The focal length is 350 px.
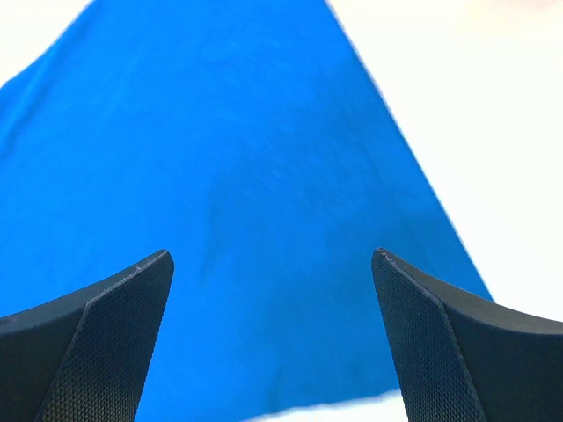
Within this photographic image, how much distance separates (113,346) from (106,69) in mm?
327

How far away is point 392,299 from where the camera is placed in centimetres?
12.2

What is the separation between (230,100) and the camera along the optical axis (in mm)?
287

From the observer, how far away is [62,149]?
0.363 m

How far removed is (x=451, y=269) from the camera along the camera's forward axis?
0.227 metres

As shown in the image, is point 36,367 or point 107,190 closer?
point 36,367

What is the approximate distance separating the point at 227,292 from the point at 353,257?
111 millimetres

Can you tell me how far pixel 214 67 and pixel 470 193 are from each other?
223 millimetres

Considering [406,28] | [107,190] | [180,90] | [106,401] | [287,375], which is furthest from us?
[107,190]

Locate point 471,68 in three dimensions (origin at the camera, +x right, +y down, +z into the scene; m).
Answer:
(0.121, -0.093, 0.221)

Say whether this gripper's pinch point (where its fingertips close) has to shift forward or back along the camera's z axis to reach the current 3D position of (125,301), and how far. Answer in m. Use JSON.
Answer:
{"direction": "back", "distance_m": 0.043}

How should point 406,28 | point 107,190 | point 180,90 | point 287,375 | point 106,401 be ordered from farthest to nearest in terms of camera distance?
point 107,190 → point 180,90 → point 287,375 → point 406,28 → point 106,401

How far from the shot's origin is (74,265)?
35.9 cm

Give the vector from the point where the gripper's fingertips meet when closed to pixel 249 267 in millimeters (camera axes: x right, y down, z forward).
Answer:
(-22, 25, 133)

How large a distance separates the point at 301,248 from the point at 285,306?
4.8cm

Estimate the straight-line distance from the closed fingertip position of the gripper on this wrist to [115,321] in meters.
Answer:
0.066

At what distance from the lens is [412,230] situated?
23.6 centimetres

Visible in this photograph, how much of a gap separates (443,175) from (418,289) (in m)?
0.153

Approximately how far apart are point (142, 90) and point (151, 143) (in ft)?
0.168

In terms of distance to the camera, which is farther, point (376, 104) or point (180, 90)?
point (180, 90)

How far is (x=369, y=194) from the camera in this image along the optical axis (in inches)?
9.69

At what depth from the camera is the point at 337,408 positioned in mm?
257

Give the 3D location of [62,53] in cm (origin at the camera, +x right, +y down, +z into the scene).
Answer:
(-23.5, -16.9, 36.2)

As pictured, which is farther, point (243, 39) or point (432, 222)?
point (243, 39)

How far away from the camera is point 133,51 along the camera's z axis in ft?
1.067

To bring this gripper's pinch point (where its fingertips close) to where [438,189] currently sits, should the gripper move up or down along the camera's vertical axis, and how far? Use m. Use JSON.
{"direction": "up", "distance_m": 0.035}

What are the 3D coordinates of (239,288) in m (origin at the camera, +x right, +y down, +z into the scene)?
(-0.037, 0.063, 0.286)
